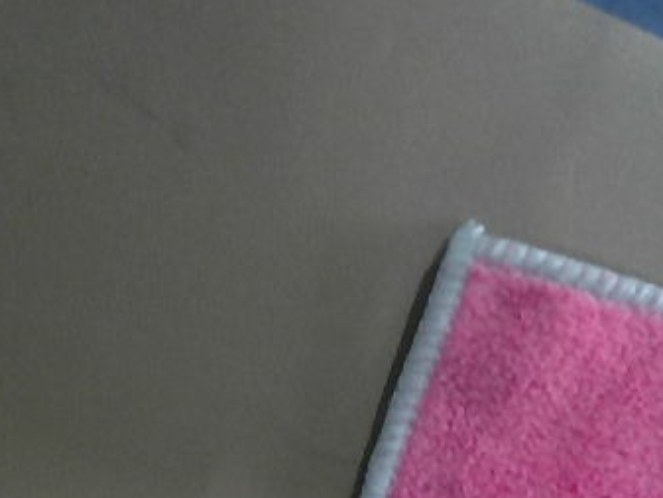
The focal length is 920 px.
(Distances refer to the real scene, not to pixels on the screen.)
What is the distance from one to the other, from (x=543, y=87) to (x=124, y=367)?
0.346 feet

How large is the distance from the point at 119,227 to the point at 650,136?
11.5cm

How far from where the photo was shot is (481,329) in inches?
7.54

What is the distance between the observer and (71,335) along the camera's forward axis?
191 mm

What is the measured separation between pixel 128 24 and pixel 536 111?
0.285 feet

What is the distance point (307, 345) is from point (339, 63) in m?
0.060

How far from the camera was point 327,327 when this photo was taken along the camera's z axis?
193 mm

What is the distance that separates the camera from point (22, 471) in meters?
0.190

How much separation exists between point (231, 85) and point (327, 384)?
6.5 centimetres

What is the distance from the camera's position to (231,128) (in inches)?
7.60

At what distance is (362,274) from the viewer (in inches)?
7.62

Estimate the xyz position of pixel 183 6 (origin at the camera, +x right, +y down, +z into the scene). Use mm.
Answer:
(-30, -50, 193)

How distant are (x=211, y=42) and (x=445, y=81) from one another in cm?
4.9

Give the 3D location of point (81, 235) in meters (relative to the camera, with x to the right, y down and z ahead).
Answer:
(-0.050, -0.003, 0.191)

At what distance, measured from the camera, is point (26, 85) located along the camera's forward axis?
0.192 m

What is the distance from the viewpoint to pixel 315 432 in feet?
0.631

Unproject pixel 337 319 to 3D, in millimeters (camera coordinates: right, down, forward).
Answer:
(1, 15, 193)

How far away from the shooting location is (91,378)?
0.191 m
